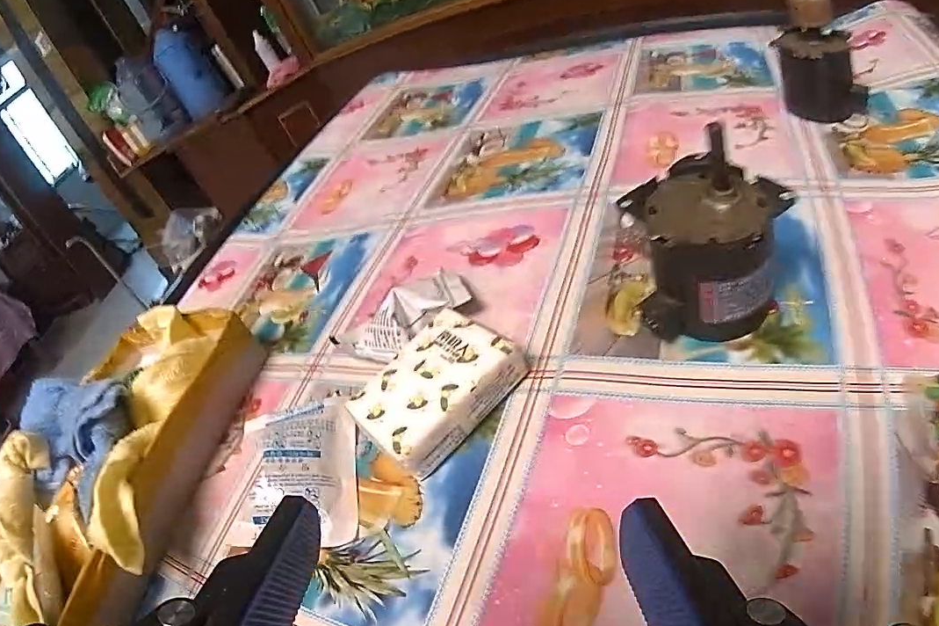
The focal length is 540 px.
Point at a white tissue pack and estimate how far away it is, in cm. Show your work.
Position in the image: (443, 395)
Opposite edges: (382, 448), (491, 329)
Apparent size = √((491 − 382)² + (448 − 329)²) = 161 px
Real size ≈ 7.2 cm
Depth = focal length × real size / apparent size = 540 × 7.2 / 161 = 24.1 cm
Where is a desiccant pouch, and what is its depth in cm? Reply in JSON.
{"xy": [298, 461], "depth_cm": 24.6}
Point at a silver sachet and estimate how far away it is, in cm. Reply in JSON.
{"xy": [412, 307], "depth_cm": 28.7}
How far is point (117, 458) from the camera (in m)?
0.241
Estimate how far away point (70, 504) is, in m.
0.253
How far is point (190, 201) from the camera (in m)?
1.908
